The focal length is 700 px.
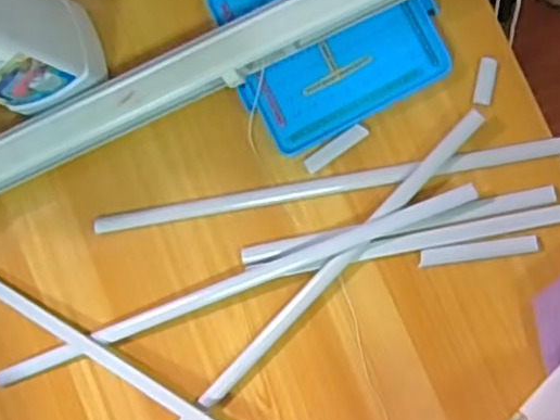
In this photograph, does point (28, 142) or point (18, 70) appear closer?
point (18, 70)

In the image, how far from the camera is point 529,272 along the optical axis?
0.497 metres

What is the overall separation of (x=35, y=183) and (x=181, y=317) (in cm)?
16.9

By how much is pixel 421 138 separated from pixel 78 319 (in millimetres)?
311

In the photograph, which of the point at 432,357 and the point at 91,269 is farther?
the point at 91,269

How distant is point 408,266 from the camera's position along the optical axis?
0.522 metres

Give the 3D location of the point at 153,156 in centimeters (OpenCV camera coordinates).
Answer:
(-10.1, -4.3, 57.7)

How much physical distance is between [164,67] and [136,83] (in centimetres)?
2.4

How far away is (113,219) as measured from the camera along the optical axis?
1.912 feet

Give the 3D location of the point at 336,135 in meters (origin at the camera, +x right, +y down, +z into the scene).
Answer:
(0.045, -0.058, 0.537)

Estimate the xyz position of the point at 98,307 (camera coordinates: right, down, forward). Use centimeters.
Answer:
(-14.6, 7.9, 58.8)

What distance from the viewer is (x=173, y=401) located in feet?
1.820

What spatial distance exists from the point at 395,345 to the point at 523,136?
0.184m

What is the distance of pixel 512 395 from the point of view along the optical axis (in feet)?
1.626

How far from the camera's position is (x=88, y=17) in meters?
0.588

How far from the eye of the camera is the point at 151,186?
58.0 cm

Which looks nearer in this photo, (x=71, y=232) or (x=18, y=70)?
(x=18, y=70)

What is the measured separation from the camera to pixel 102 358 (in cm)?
57.4

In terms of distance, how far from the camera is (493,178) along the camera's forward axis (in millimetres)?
506

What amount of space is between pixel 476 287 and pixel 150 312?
0.258m

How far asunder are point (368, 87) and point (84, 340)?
0.301m
